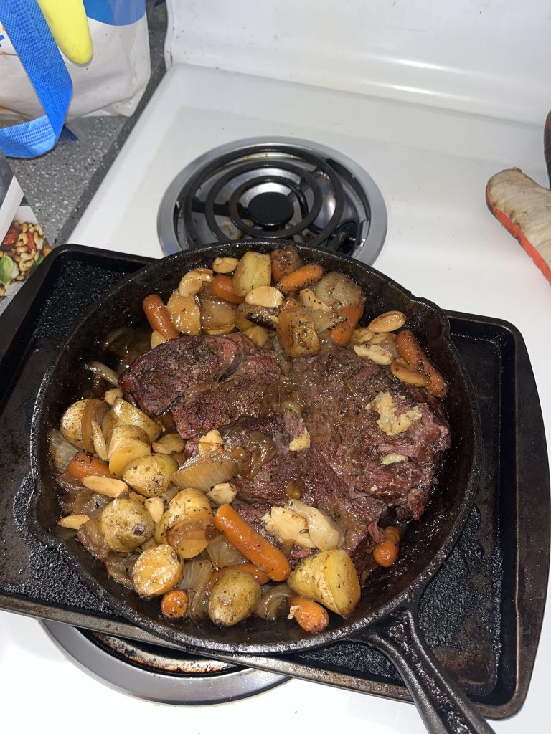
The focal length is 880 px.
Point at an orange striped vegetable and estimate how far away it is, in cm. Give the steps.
Position in the image: (251, 544)
Edges: (216, 511), (286, 577)
Span in the image = √((286 - 216)² + (577 - 511)²) = 96 px
Actual span ≈ 7.0 cm
Distance from the camera = focal length · actual span / span in the image = 880 · 7.0 / 96 = 64.2 cm
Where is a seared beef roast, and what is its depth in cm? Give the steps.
Position in the image: (274, 420)
Edges: (135, 363), (432, 482)
Span in the image = √((432 - 135)² + (482 - 363)²) = 320 px
Actual span ≈ 24.7 cm
Distance from the camera = focal length · actual span / span in the image = 880 · 24.7 / 320 = 67.9 cm
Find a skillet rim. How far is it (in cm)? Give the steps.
Position in the image: (308, 640)
Edges: (36, 486), (478, 471)
Span in the image = √((478 - 36)² + (486 - 471)²) = 442 px
Actual span ≈ 29.6 cm
Distance from the camera = focal length · actual span / span in the image = 880 · 29.6 / 442 = 58.9 cm
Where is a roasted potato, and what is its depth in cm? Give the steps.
Position in the image: (328, 580)
Edges: (295, 566), (359, 595)
Span in the image = √((359 - 295)² + (595 - 566)²) = 70 px
Actual span ≈ 5.0 cm
Distance from the camera = focal length · actual span / span in the image = 880 · 5.0 / 70 = 62.9 cm
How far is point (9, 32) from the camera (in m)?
0.71
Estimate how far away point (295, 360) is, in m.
0.72
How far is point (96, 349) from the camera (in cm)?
71.8
